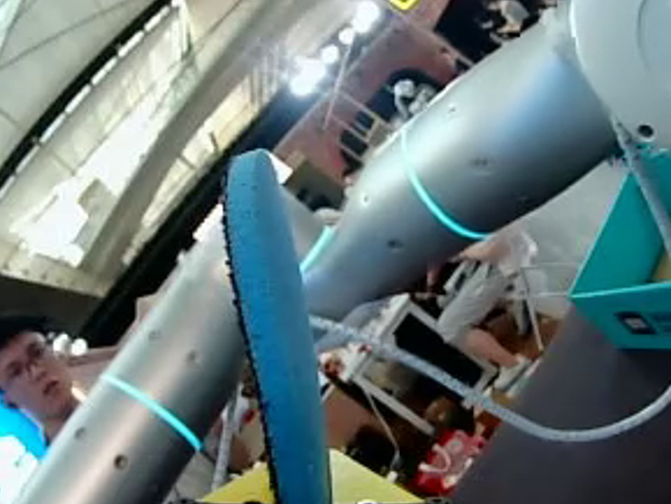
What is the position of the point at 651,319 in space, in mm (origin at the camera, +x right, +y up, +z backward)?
(428, -85, -559)

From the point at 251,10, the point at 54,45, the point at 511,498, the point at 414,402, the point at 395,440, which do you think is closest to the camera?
the point at 511,498

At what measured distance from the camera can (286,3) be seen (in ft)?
19.697

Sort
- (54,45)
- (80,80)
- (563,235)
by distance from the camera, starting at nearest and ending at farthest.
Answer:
(563,235), (54,45), (80,80)

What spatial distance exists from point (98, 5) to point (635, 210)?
236.15 inches

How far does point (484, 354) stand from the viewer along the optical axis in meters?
2.415

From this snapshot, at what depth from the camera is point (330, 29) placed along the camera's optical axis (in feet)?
21.211

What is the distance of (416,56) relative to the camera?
617.9 centimetres

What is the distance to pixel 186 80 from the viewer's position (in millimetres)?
6181

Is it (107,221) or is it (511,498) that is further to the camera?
(107,221)

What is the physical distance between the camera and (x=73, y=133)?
541.1 cm

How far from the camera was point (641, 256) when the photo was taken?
0.733m

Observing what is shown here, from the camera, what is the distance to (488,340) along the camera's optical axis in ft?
7.901

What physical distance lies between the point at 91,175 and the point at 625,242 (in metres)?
6.577

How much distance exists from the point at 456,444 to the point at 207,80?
5.758 meters

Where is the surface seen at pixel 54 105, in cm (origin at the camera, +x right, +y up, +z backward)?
(-335.5, 181.0, -501.9)

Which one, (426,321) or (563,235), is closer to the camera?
(426,321)

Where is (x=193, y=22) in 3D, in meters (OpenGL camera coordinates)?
(-1.910, 3.192, -6.022)

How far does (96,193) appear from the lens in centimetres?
618.2

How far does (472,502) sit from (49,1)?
5793 millimetres

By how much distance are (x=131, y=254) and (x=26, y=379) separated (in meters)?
6.792

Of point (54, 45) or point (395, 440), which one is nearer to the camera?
point (395, 440)

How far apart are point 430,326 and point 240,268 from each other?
2.632 m
